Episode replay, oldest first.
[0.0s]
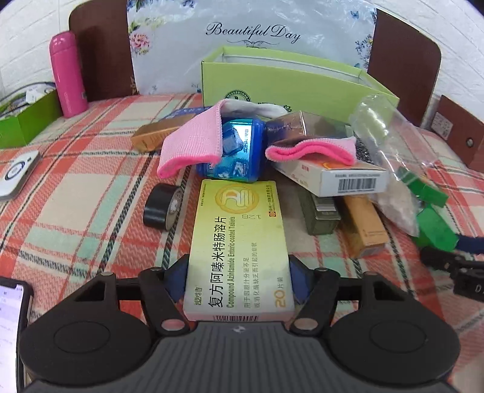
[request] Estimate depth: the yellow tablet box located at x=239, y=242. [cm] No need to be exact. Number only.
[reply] 14
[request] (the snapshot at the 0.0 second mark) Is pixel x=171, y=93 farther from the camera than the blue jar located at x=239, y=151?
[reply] Yes
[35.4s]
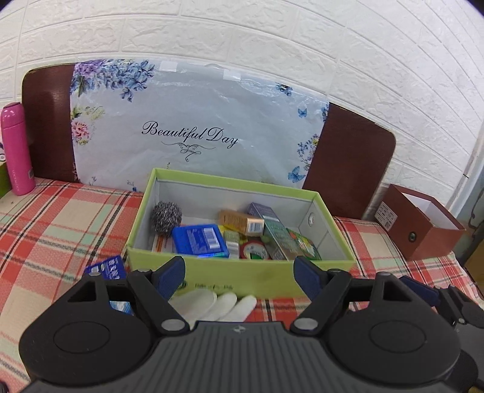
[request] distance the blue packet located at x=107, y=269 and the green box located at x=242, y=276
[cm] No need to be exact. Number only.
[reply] 17
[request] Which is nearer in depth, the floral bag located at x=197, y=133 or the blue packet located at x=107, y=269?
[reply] blue packet
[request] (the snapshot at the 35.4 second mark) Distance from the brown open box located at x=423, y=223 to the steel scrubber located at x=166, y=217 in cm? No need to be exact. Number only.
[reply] 51
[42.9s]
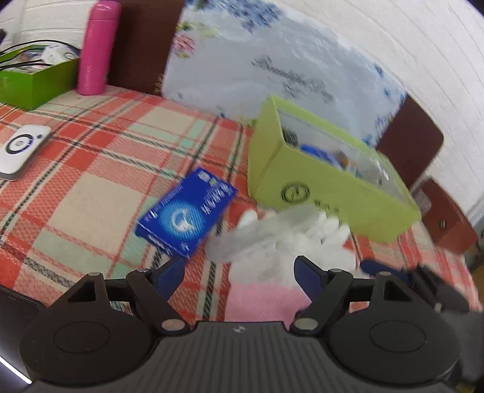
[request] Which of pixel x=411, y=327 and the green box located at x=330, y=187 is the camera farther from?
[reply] green box located at x=330, y=187
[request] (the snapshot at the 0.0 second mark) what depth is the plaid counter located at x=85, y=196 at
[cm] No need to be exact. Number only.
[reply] 20
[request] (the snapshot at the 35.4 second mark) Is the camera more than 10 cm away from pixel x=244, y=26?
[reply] Yes
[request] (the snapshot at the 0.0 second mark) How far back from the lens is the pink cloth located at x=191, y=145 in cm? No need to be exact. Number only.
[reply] 16
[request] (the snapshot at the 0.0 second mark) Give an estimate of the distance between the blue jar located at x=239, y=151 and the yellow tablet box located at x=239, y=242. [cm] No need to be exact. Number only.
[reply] 7
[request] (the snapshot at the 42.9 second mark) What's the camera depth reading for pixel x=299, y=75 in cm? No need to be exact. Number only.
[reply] 36
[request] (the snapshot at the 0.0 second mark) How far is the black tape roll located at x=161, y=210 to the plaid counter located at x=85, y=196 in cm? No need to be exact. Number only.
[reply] 11
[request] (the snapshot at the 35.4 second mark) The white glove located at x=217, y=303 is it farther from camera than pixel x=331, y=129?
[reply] No
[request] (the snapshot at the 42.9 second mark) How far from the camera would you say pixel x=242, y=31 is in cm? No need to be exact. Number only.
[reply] 31
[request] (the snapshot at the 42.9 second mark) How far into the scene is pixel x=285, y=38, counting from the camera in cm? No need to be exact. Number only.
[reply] 32
